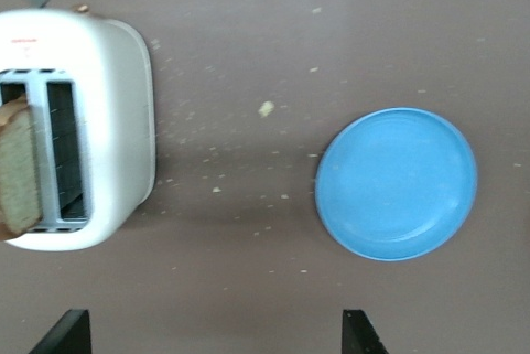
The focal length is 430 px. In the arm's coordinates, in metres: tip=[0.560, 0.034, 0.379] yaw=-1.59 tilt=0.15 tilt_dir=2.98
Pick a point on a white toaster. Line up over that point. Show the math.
White toaster: at (80, 66)
Spot straight below the gripper: (243, 134)
Error right in the image ≈ -0.136 m
Error up in the image ≈ 0.091 m
Image right, in the arm's axes = (cos(yaw), sin(yaw)) = (cos(-1.59), sin(-1.59)) = (-0.019, -1.000)
Image up, in the arm's axes = (-sin(yaw), cos(yaw)) = (1.000, -0.019)
Move = error right × image right + error up × image up = -0.136 × (-0.019, -1.000) + 0.091 × (1.000, -0.019) = (0.094, 0.134) m
New position = tip + move = (0.560, 0.034) + (0.094, 0.134) = (0.654, 0.168) m
Length of the move = √(0.094² + 0.134²) = 0.164 m
Already lined up (within 0.02 m)? 0.164 ≥ 0.02, so no
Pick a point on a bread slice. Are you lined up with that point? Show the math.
Bread slice: at (0, 152)
Spot straight below the gripper: (243, 134)
Error right in the image ≈ -0.183 m
Error up in the image ≈ 0.028 m, after correcting for the viewing angle (in raw pixels, the point is below the landing spot)
Image right, in the arm's axes = (cos(yaw), sin(yaw)) = (cos(-1.59), sin(-1.59)) = (-0.019, -1.000)
Image up, in the arm's axes = (-sin(yaw), cos(yaw)) = (1.000, -0.019)
Move = error right × image right + error up × image up = -0.183 × (-0.019, -1.000) + 0.028 × (1.000, -0.019) = (0.031, 0.182) m
New position = tip + move = (0.560, 0.034) + (0.031, 0.182) = (0.591, 0.216) m
Length of the move = √(0.031² + 0.182²) = 0.185 m
Lined up (within 0.02 m)? 0.185 ≥ 0.02, so no
